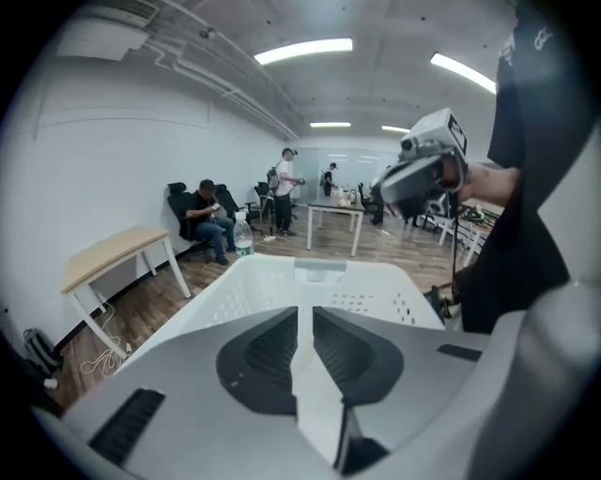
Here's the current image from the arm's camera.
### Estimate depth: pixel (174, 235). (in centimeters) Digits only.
176.4

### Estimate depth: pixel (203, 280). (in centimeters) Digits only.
151.3

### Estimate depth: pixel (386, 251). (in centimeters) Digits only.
228.5

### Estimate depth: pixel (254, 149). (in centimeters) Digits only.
331.4

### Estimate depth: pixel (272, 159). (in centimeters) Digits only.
429.5

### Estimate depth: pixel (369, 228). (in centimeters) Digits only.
331.1

